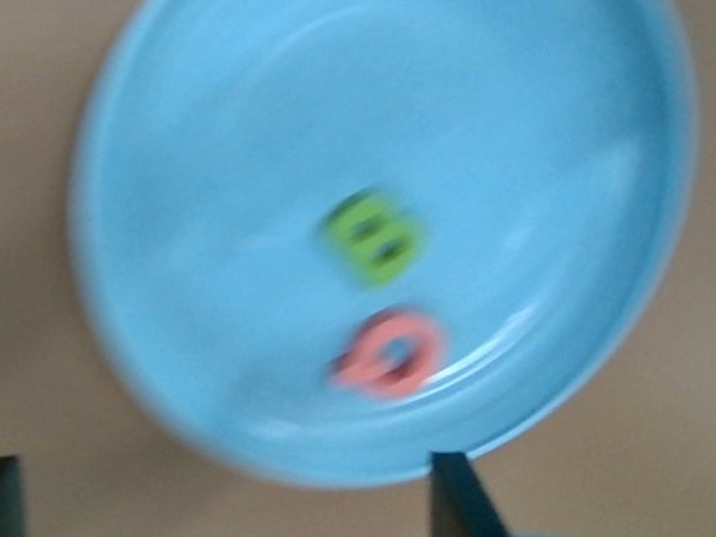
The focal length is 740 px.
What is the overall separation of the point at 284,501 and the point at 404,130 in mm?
145

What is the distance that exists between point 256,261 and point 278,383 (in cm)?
4.4

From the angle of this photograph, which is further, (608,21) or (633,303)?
(633,303)

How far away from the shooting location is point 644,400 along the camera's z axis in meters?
0.327

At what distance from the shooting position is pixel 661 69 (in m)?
0.243

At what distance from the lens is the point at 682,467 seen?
0.348 metres

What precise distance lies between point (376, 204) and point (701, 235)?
5.59 inches

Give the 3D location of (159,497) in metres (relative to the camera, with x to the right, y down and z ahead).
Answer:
(-0.071, 0.082, 0.264)

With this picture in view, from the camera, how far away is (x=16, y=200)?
0.689 feet

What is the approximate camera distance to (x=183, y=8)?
0.193 meters

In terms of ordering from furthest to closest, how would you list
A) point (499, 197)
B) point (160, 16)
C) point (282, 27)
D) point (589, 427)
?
point (589, 427) → point (499, 197) → point (282, 27) → point (160, 16)

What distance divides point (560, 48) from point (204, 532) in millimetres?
212

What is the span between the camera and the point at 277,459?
9.70 inches

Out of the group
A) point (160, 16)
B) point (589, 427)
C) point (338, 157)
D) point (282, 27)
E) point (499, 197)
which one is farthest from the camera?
point (589, 427)

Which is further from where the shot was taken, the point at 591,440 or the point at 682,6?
the point at 591,440

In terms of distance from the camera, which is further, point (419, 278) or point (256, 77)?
point (419, 278)

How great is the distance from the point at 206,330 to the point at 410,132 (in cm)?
9.2

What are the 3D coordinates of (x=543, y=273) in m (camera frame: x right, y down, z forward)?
(0.066, 0.001, 0.274)

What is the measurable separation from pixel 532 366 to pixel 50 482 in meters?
0.174

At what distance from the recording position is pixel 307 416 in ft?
0.848

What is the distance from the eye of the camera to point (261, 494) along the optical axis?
0.279 m

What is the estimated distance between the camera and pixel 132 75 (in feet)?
0.623

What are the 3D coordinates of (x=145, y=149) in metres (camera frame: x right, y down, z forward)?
(-0.062, -0.035, 0.208)
